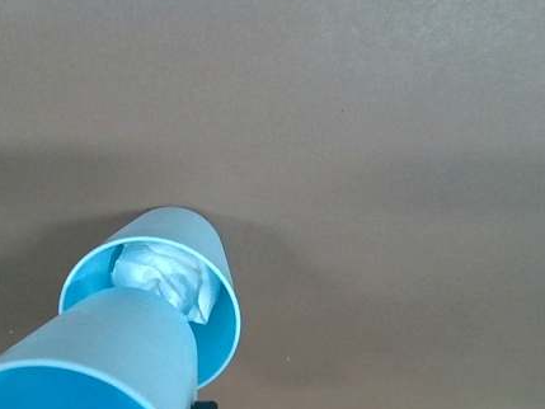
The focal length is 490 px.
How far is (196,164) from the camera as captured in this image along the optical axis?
0.263 m

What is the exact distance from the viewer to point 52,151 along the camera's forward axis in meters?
0.255

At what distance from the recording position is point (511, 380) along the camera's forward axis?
0.310 m

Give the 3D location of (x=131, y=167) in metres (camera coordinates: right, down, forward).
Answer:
(-0.076, -0.020, 0.260)

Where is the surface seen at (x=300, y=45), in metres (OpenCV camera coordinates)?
(0.013, -0.079, 0.254)

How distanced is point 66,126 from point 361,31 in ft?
0.515

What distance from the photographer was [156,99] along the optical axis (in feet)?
0.831

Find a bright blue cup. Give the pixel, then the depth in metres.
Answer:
(67,403), 0.171 metres

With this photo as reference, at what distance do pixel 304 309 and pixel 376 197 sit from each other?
0.250 ft

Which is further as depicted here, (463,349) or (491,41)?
(463,349)

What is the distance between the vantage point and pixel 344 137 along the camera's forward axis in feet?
0.874

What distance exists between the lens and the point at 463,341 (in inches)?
11.85

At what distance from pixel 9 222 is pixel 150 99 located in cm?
10.6

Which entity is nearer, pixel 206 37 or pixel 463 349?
pixel 206 37

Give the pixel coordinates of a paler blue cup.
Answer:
(159, 285)

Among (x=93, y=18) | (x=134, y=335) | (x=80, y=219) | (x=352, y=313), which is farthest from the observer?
(x=352, y=313)

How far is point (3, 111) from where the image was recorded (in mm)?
247

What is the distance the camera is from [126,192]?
0.263 m
